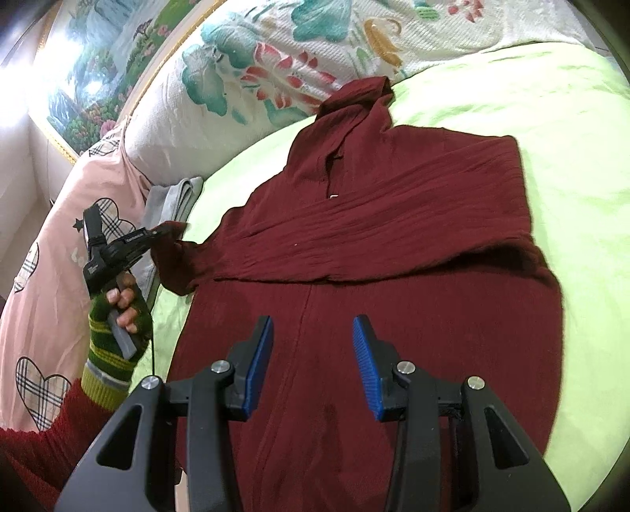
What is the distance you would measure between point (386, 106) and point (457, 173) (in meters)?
0.24

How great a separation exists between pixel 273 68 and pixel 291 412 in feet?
1.96

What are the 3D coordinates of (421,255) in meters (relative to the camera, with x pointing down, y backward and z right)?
(-0.003, -0.188, 0.091)

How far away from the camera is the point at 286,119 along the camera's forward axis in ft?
1.69

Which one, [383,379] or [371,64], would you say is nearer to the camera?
[383,379]

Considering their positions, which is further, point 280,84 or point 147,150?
point 147,150

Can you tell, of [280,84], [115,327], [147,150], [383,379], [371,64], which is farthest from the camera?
[147,150]

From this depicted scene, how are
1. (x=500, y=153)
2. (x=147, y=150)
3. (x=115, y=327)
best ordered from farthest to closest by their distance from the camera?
(x=147, y=150), (x=115, y=327), (x=500, y=153)

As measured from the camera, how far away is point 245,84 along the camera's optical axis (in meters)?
0.44

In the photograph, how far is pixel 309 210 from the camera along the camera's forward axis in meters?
0.32

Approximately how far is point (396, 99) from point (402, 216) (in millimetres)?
311

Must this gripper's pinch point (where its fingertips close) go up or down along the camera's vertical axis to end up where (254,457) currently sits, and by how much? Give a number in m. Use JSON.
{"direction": "down", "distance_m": 0.137}

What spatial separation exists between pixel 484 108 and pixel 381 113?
0.573 ft

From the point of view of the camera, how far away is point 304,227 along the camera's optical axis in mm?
313

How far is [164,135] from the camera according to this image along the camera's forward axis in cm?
56.2

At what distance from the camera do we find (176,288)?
0.40 meters

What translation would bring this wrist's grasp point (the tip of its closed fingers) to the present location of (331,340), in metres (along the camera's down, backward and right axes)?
(0.034, -0.073, 0.016)

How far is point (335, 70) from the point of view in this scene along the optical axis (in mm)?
406

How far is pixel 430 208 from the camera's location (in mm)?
205

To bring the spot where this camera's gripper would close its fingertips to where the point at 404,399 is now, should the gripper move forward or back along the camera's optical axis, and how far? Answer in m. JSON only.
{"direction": "back", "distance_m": 0.068}

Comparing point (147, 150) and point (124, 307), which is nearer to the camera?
point (124, 307)

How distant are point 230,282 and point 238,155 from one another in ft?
1.36

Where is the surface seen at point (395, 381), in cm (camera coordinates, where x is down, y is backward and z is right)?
(4.0, -6.9, 2.7)

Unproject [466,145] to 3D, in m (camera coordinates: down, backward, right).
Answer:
(-0.130, -0.212, 0.175)

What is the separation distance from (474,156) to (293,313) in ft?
0.84

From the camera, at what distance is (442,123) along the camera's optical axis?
0.27m

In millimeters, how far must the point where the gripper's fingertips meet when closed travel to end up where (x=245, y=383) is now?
64
